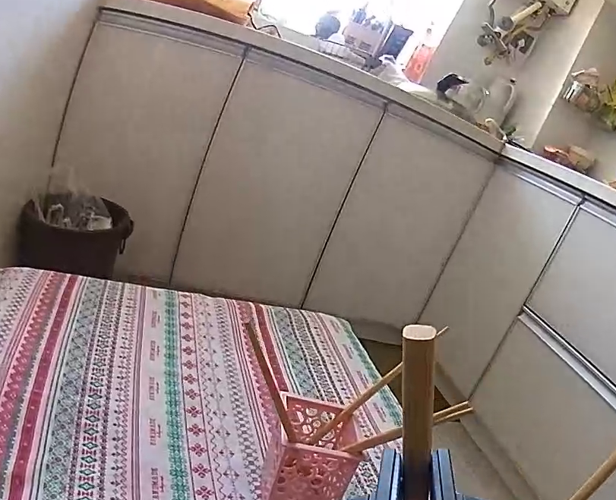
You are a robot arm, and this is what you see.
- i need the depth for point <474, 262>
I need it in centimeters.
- The depth is 132.6 cm.
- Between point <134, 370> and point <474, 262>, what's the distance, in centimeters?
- About 106.8 cm, straight-line.
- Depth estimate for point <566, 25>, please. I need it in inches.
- I'd say 61.7 in.
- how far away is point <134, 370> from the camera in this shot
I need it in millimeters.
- It's 528 mm away.
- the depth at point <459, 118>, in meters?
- About 1.263 m.
